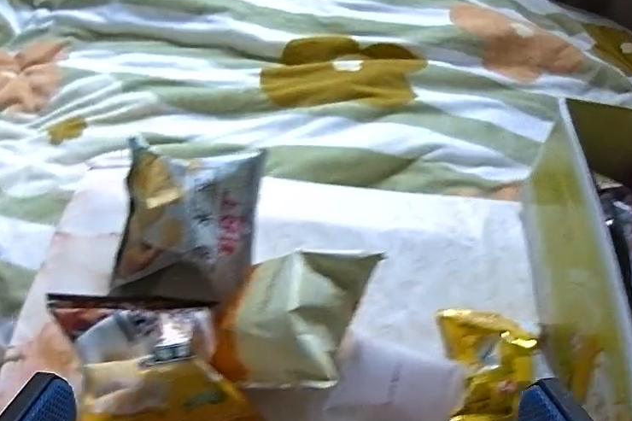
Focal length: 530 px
Would a person facing the camera need to reach to their right to get the green cardboard box at pixel column 564, row 254?
(A) no (B) yes
Answer:
A
If you traced a finger across the picture starting from its right side, would it hit the small gold packet at pixel column 488, row 370 after the white packet at pixel column 389, row 391?
(A) no (B) yes
Answer:
A
Looking at a see-through print of this image from behind, is the white packet at pixel column 389, row 391 to the right or left of the small gold packet at pixel column 488, row 370?
(A) right (B) left
Answer:
A
Would tapping the grey-gold bag at pixel column 188, row 225 from the left move it closer to the middle of the image?
(A) no (B) yes
Answer:
B
